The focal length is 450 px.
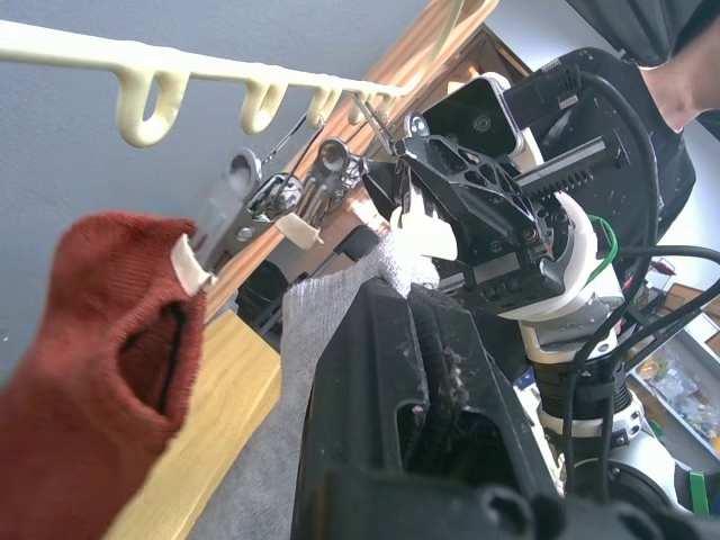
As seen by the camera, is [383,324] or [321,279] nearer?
[383,324]

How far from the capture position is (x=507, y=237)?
0.521 ft

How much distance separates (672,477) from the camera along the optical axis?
29.8 cm

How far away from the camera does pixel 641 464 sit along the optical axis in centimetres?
29.7

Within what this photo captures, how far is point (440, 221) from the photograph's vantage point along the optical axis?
0.441 ft

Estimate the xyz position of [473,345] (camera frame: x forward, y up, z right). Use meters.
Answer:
(0.072, -0.012, 0.018)

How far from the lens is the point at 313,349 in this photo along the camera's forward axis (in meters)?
0.11

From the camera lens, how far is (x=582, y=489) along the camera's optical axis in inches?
11.90

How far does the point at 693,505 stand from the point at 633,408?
0.07 m

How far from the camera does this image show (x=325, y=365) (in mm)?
69

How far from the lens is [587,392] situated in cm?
29.0

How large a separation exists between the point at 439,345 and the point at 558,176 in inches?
5.45

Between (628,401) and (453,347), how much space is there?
303 millimetres

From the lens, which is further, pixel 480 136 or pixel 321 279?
pixel 480 136

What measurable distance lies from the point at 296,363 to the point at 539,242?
0.333ft

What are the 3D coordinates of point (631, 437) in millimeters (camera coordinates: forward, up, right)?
(308, -118, 190)

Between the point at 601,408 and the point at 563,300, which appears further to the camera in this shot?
the point at 601,408

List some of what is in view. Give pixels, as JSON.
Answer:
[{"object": "red sock", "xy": [108, 339]}]
